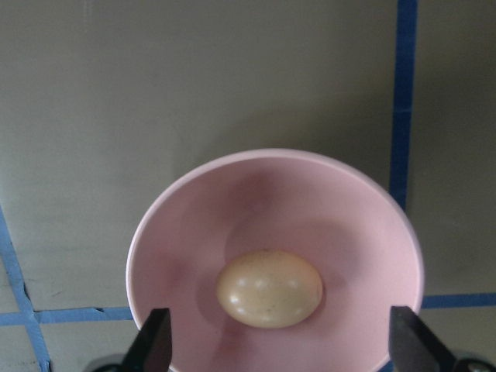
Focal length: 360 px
<question>Planning a pinch grasp on the egg near 269,288: how wide is it? Reply in plain English.</question>
<answer>I'd put it at 0.058 m.</answer>
